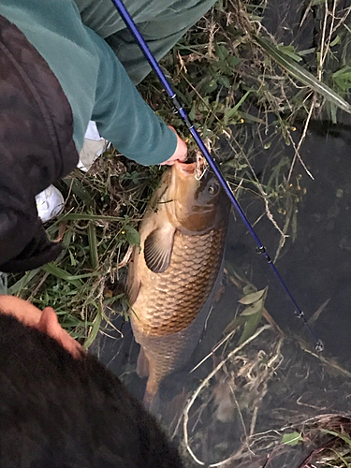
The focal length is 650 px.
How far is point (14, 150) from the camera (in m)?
1.033
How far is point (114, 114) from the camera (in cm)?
124.0
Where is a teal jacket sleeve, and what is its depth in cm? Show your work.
Position in the image: (127, 112)
Edges: (86, 28), (156, 163)
Apparent size = √((156 - 86)² + (163 - 28)²) = 152 px
Actual size ≈ 30.0 cm
Depth = focal length × actual size / apparent size = 650 × 30.0 / 152 = 128.3 cm
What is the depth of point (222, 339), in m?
1.862
